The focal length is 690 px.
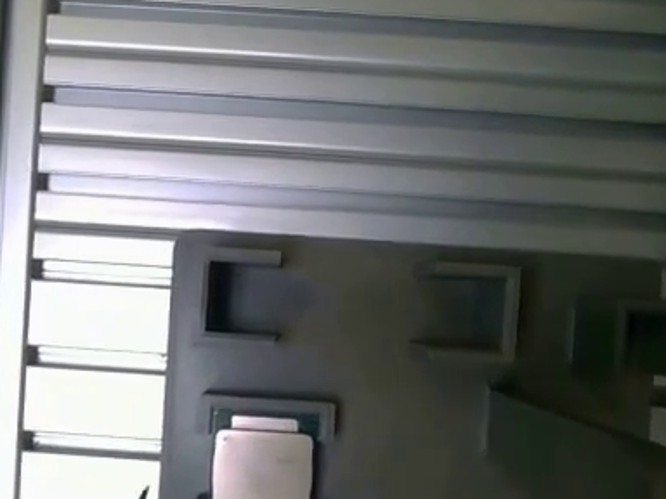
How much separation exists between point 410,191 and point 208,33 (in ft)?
0.377

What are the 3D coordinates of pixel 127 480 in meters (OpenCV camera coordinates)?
(-0.094, 0.106, 0.297)

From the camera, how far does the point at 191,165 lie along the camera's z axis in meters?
0.309

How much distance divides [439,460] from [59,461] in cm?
17.2

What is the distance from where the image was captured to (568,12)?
330mm

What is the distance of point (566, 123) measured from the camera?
327 mm

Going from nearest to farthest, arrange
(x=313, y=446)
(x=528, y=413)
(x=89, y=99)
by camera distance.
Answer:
(x=528, y=413) → (x=313, y=446) → (x=89, y=99)

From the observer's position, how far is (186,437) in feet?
0.962

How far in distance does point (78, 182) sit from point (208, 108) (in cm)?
6.8

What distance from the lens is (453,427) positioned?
12.06 inches

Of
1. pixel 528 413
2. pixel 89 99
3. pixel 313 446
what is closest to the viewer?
pixel 528 413

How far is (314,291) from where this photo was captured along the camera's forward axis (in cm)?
30.4

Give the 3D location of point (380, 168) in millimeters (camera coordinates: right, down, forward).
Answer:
(21, -36, 317)

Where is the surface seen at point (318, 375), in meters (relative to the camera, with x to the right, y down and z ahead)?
(-0.007, 0.056, 0.301)

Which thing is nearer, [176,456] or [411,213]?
[176,456]

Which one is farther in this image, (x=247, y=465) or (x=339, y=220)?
(x=339, y=220)

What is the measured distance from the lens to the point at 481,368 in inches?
12.17

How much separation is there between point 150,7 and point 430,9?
0.126m

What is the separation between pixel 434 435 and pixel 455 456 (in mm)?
13

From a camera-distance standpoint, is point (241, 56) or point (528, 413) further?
point (241, 56)

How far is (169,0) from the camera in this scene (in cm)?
31.4

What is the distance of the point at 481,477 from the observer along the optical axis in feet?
1.006

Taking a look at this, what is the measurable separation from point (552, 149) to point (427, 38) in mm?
75
